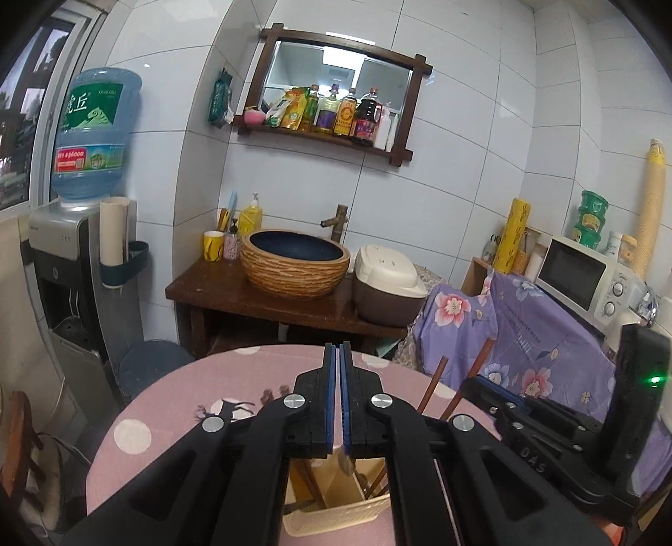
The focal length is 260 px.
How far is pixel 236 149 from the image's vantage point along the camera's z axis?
98.7cm

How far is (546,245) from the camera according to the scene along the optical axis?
88.5cm

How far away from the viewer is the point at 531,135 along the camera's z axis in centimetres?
101.3

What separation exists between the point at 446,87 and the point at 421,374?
1.234m

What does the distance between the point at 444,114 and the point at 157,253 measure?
1.317m

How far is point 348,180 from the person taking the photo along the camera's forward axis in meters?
1.082

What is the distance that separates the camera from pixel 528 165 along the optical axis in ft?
3.485

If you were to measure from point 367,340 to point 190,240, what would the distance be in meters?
0.721

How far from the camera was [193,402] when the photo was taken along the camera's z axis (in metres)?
0.371

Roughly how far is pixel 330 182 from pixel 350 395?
1089 millimetres

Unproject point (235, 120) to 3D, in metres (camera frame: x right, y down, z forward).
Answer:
(-0.411, -0.632, 0.889)

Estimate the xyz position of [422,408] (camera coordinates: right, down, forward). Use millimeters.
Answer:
(95, 148, 248)

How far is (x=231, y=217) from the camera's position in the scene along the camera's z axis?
1.047 meters

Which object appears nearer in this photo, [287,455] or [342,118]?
[287,455]

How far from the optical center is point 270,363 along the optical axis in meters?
0.532

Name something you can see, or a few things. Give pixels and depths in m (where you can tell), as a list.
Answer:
- cream slotted utensil holder (337, 524)
- woven basin (293, 264): 0.737 m
- purple flowered cover (549, 329): 0.685 m
- rice cooker (387, 287): 0.725 m
- water dispenser (69, 261)
- pink dotted table (167, 406): 0.341 m

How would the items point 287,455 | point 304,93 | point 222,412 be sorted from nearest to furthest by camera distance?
point 287,455
point 222,412
point 304,93

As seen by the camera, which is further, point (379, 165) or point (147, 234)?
point (379, 165)
